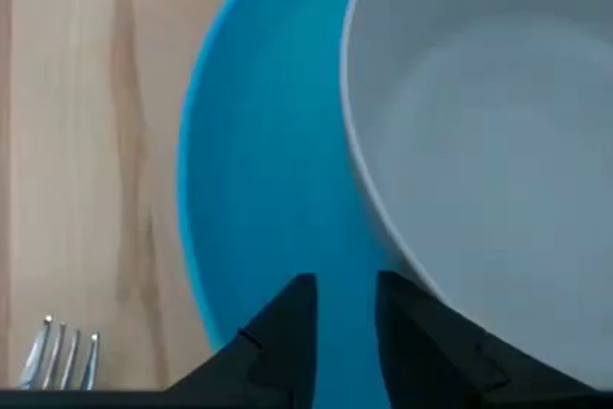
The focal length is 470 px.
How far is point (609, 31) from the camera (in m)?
0.167
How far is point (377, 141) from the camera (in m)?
0.150
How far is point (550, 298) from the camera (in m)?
0.143
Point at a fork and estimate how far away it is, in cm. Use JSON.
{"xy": [40, 374], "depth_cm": 13.5}
